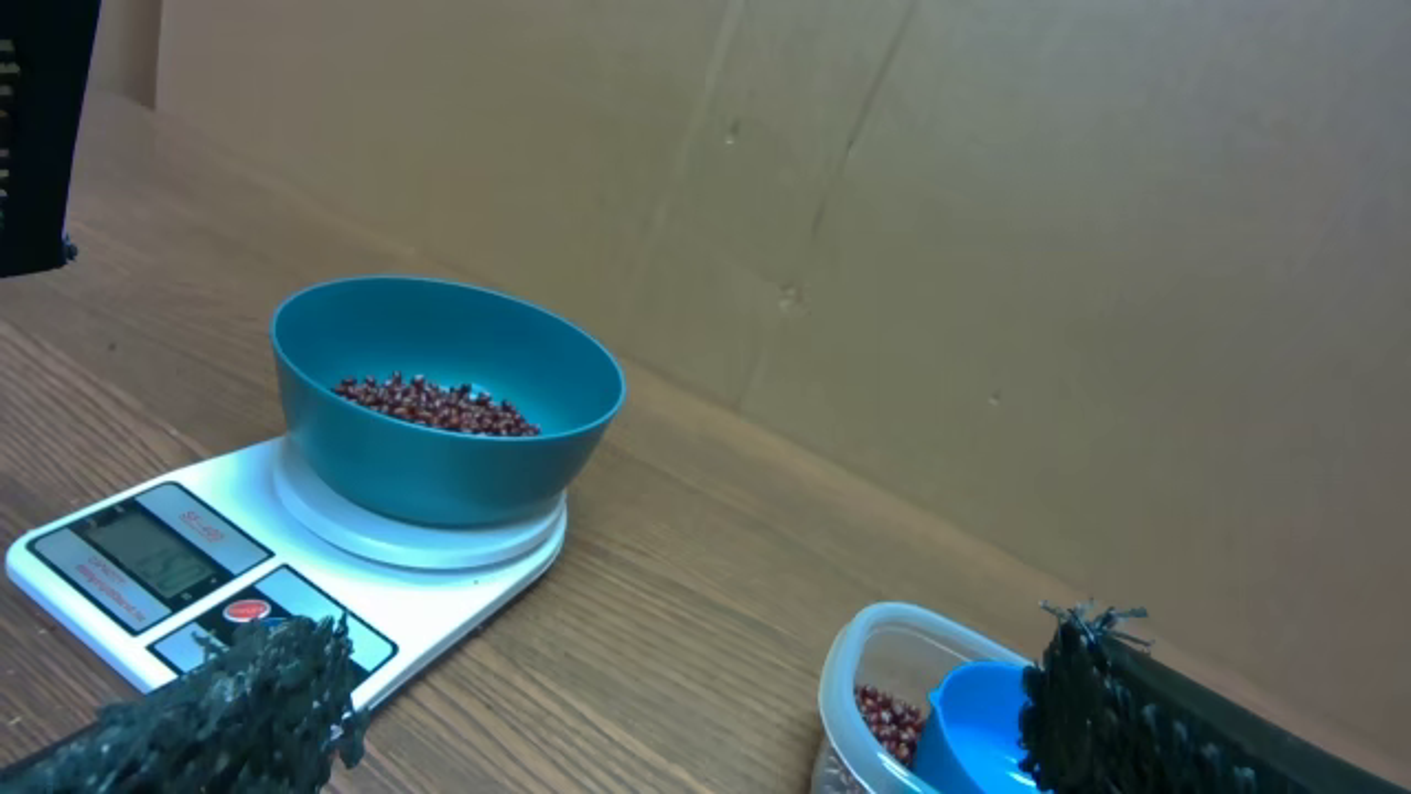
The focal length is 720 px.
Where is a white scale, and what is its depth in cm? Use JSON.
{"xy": [223, 548], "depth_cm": 30.0}
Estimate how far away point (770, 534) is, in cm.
50.0
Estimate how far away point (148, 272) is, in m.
0.524
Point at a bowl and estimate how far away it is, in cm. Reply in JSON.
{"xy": [375, 327], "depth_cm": 40.0}
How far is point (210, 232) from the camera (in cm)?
62.0
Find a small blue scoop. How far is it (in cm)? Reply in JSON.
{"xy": [973, 693], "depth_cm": 30.6}
